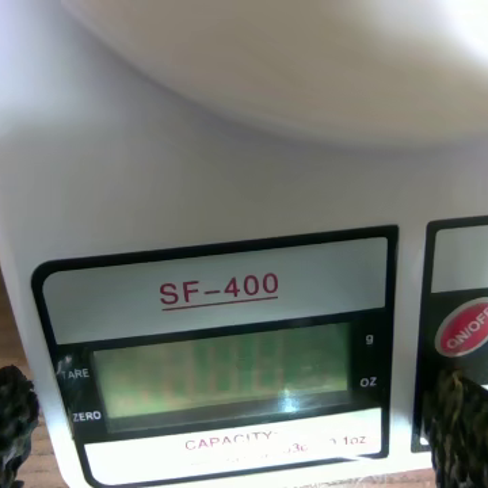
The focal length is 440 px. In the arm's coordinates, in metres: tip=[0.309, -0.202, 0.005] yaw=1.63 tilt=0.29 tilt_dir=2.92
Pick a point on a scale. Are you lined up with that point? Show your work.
Scale: pixel (244, 265)
Going straight down, the gripper lands at: (233, 400)
Gap right in the image: about 0.001 m
Gap up in the image: about 0.032 m
Image right, in the arm's axes = (cos(yaw), sin(yaw)) = (cos(1.63), sin(1.63)) = (-0.059, 0.998)
Image up, in the arm's axes = (-sin(yaw), cos(yaw)) = (-0.998, -0.059)
Move = gap right * image right + gap up * image up = 0.001 * (-0.059, 0.998) + 0.032 * (-0.998, -0.059) = (-0.032, -0.001) m
Target = tip + move = (0.309, -0.202) + (-0.032, -0.001) = (0.277, -0.203) m
Length of the move = sqrt((-0.032)^2 + (-0.001)^2) = 0.032 m
Lined up (within 0.02 m)? 0.032 >= 0.02, so no
